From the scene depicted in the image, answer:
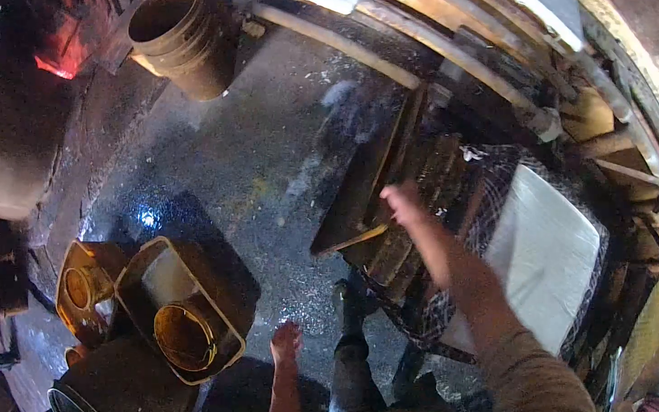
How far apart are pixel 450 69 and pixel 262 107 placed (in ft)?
2.84

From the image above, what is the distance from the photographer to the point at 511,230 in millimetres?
614

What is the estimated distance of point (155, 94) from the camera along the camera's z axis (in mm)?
1216

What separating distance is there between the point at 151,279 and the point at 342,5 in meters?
1.31

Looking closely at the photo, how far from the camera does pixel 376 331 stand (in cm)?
119.4

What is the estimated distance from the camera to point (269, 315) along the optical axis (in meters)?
1.17

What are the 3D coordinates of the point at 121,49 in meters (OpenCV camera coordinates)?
(-0.929, -0.658, 0.825)

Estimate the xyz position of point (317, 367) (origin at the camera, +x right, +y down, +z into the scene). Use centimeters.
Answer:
(-6.6, 77.4, 118.1)

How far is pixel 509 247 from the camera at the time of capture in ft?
2.02

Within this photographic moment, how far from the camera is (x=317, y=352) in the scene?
118.1 centimetres

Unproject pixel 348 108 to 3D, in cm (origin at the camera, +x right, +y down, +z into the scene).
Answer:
(8.5, -45.0, 124.2)

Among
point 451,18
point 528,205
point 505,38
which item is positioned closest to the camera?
point 528,205

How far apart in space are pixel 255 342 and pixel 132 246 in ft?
2.58

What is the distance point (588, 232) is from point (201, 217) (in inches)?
60.45

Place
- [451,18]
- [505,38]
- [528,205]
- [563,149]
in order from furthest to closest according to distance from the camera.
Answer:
[451,18] > [505,38] > [563,149] > [528,205]

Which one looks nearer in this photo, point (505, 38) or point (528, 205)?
point (528, 205)

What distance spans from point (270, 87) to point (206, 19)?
50.3 centimetres

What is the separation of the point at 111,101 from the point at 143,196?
0.68 metres

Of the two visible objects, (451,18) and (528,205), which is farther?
(451,18)

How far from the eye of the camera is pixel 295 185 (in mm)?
1232

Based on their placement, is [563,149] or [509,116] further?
[509,116]

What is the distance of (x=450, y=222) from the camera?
720mm

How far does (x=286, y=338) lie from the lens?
56.5 centimetres
